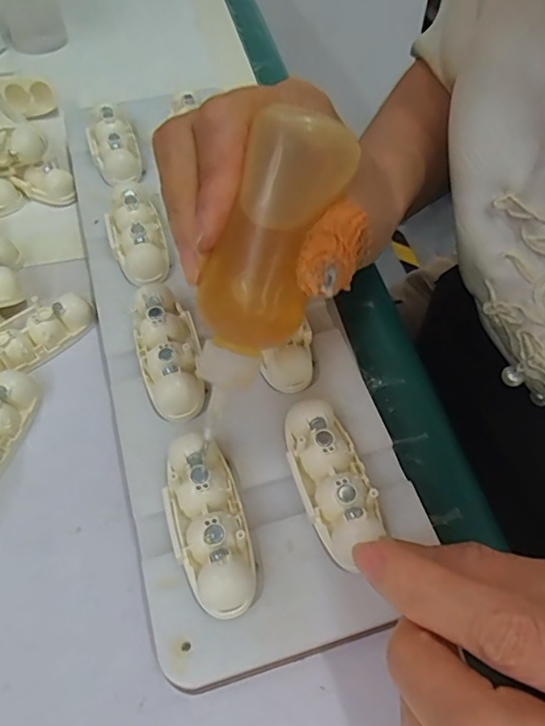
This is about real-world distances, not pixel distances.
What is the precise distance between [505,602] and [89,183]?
0.27 meters

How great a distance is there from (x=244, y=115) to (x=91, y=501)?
15.3cm

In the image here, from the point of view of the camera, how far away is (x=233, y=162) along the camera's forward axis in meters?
0.17

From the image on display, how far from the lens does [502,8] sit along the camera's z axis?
0.805 feet

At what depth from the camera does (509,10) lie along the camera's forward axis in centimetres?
24.3

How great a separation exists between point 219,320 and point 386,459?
0.09 m

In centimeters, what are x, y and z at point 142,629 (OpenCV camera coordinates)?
(-4.5, 9.2, 19.7)

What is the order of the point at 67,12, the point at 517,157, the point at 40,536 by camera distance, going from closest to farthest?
1. the point at 40,536
2. the point at 517,157
3. the point at 67,12

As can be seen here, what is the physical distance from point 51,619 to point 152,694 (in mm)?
44

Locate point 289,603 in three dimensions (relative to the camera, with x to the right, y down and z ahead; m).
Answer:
(0.006, 0.078, 0.185)

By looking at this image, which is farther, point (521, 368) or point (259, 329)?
point (521, 368)

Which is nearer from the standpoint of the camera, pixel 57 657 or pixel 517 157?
pixel 57 657

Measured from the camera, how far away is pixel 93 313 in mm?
271

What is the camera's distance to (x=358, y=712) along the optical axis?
0.603ft

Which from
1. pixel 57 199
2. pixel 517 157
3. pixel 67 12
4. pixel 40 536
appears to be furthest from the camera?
pixel 67 12

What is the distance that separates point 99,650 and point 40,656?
0.02m

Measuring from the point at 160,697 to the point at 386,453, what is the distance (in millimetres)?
114

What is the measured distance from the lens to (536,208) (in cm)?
24.4

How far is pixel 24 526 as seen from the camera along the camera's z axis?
0.22 m

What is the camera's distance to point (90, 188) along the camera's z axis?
29.9 centimetres

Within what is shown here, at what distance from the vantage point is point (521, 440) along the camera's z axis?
13.67 inches

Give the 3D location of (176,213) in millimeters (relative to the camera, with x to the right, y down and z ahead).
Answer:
(-31, -48, 182)

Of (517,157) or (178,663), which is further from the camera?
(517,157)
